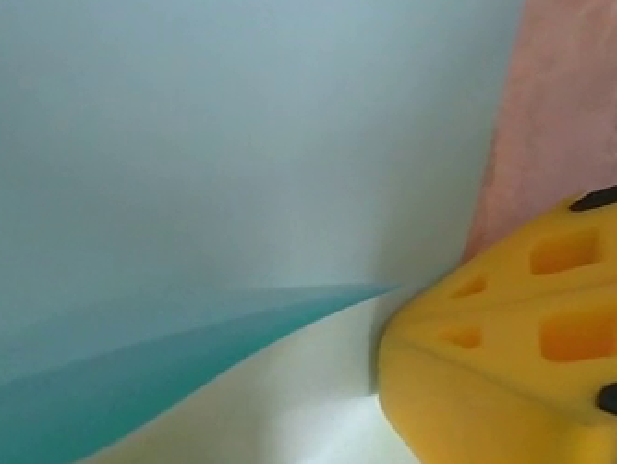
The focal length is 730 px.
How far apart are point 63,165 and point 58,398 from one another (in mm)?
24

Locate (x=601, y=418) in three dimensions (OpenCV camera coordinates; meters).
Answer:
(0.027, 0.017, 0.068)

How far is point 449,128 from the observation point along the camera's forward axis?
0.103 metres

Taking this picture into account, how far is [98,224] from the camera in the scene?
0.227 feet

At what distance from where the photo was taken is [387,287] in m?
0.104

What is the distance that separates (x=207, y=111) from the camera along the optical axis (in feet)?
0.243

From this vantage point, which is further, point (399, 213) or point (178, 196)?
point (399, 213)

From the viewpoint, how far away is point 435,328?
0.096 meters

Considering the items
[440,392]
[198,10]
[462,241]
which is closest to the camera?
[198,10]

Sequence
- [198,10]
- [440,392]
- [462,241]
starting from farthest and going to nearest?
[462,241]
[440,392]
[198,10]

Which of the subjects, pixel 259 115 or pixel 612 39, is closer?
pixel 259 115

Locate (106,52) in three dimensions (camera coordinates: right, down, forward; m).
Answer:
(-0.018, -0.016, 0.065)

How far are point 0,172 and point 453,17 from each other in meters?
0.061

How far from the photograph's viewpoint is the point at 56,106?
63 mm

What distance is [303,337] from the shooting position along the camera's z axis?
9.4cm

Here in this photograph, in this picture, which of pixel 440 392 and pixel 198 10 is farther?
pixel 440 392

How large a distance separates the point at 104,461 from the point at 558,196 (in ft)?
0.298

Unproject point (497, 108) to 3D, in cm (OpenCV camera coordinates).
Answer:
(2.8, -1.8, 11.0)

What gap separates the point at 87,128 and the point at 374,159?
0.040 metres

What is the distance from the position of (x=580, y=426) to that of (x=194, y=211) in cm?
4.4

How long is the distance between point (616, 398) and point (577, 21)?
70 mm

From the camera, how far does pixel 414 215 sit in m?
0.103

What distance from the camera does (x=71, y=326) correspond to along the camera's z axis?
0.070 metres
